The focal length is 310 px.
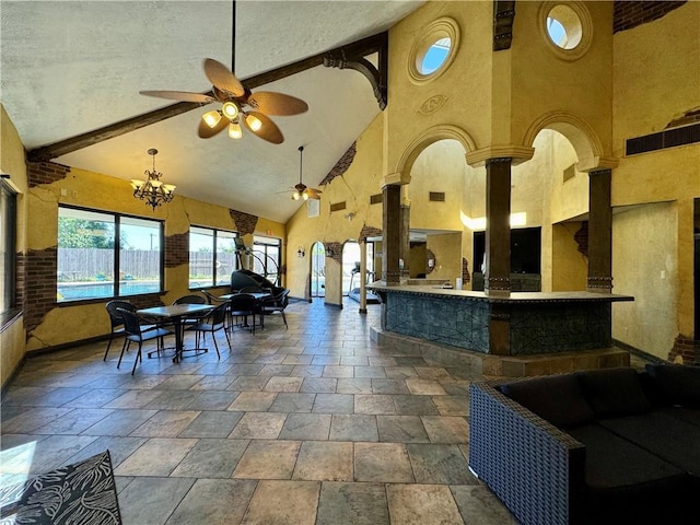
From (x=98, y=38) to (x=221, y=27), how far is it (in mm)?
1135

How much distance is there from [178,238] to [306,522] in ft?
22.1

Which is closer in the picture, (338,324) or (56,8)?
(56,8)

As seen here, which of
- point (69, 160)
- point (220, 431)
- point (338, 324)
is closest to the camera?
point (220, 431)

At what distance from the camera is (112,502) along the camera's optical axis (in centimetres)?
175

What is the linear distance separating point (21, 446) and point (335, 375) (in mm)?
2689

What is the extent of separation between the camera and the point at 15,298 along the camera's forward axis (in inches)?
161

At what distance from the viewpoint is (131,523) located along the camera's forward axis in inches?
62.7

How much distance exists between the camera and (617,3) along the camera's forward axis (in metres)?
4.25

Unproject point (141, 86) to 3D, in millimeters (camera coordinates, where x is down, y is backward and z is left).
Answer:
(-2100, -3660, 2492)

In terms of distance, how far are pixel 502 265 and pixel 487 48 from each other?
284cm

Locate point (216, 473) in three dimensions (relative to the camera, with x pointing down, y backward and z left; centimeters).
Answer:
(136, -198, 87)

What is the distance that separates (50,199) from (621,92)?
8360 millimetres

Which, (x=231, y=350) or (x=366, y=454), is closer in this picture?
(x=366, y=454)

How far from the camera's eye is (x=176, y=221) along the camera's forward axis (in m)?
6.89

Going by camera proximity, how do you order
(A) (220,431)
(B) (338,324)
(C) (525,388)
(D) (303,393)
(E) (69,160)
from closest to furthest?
(C) (525,388) → (A) (220,431) → (D) (303,393) → (E) (69,160) → (B) (338,324)

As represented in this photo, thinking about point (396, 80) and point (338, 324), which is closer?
point (396, 80)

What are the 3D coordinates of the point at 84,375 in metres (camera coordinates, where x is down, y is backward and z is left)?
(1.37, -3.69, 3.20)

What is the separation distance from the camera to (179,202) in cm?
698

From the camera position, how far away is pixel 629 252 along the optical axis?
499 cm

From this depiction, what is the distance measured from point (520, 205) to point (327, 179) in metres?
5.54

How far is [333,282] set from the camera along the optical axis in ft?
32.0

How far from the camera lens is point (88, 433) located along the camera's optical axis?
245cm
